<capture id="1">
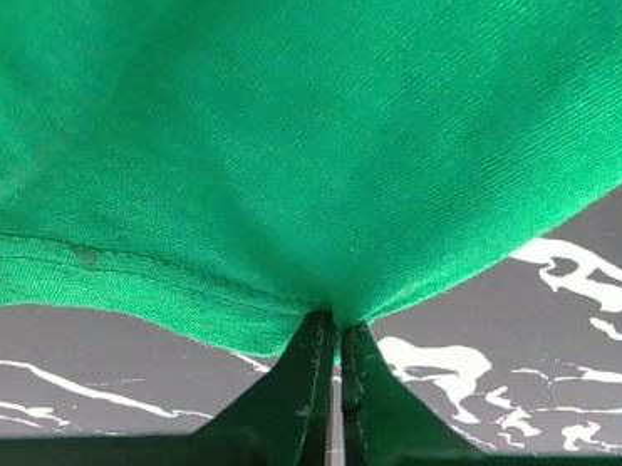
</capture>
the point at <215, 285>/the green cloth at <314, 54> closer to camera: the green cloth at <314, 54>
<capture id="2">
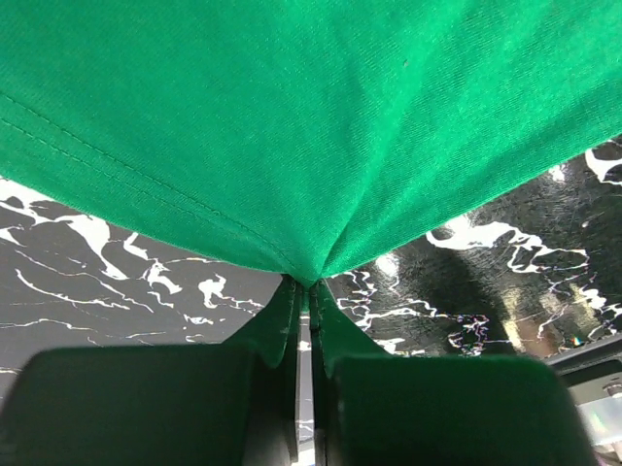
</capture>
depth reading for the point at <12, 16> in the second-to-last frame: 3.5 inches
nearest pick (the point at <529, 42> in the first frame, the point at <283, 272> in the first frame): the point at <529, 42> in the first frame
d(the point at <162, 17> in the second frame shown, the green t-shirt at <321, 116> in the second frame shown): 1.6 inches
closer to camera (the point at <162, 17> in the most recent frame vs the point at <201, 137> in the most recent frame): the point at <162, 17> in the most recent frame
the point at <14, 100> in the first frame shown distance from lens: 3.8 inches
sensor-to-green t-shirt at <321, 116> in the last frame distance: 3.8 inches
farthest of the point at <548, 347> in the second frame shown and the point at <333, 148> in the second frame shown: the point at <548, 347> in the second frame shown
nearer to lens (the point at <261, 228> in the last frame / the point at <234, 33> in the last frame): the point at <234, 33> in the last frame
